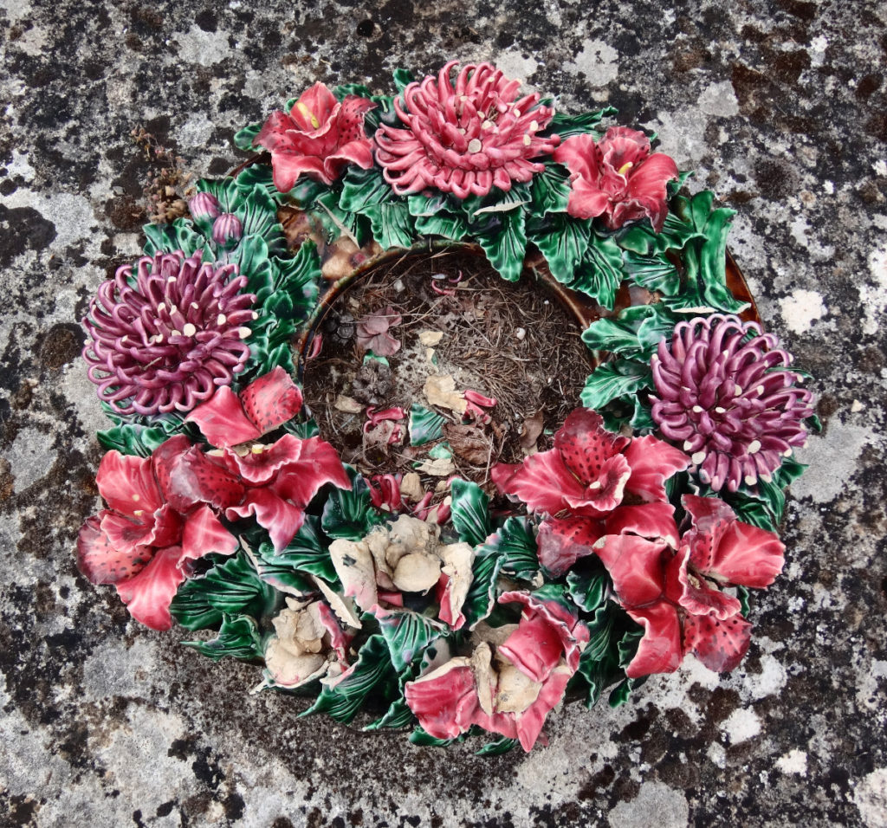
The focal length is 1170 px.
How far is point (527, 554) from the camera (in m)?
0.620
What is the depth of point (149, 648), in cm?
71.9
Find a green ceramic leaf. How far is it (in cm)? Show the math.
Location: (223, 594)
Edge pixels: (170, 610), (268, 585)
Apparent size = √((268 − 170)² + (610 − 585)²) = 101 px
True size ≈ 5.5 cm
Distance = focal length × true size ÷ apparent size = 1170 × 5.5 ÷ 101 = 63.7 cm
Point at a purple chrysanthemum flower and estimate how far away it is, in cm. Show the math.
Location: (728, 399)
Edge pixels: (688, 321), (769, 479)
Apparent size = √((769 − 688)² + (479 − 321)²) = 178 px
True size ≈ 9.1 cm
Distance = focal length × true size ÷ apparent size = 1170 × 9.1 ÷ 178 = 59.8 cm
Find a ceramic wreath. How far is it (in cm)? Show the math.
Location: (417, 540)
Edge pixels: (87, 360), (790, 477)
Apparent size = √((790 − 87)² + (477 − 360)²) = 713 px
True size ≈ 37.5 cm
Distance = focal length × true size ÷ apparent size = 1170 × 37.5 ÷ 713 = 61.5 cm
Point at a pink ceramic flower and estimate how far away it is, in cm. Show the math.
Location: (593, 488)
Edge pixels: (500, 488), (688, 465)
Apparent size = √((688 − 500)² + (488 − 465)²) = 189 px
True size ≈ 9.6 cm
Distance = focal length × true size ÷ apparent size = 1170 × 9.6 ÷ 189 = 59.4 cm
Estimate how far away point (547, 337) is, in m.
0.741
